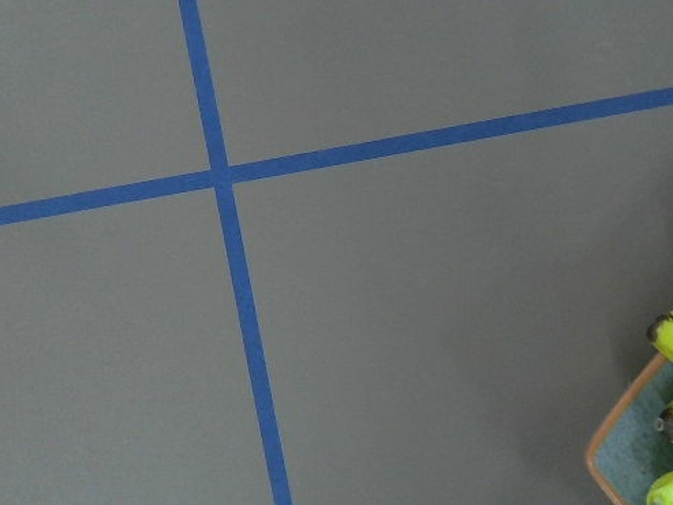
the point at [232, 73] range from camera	357 mm
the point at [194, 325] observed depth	364 mm
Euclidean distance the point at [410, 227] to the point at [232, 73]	133 mm
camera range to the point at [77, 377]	366 mm
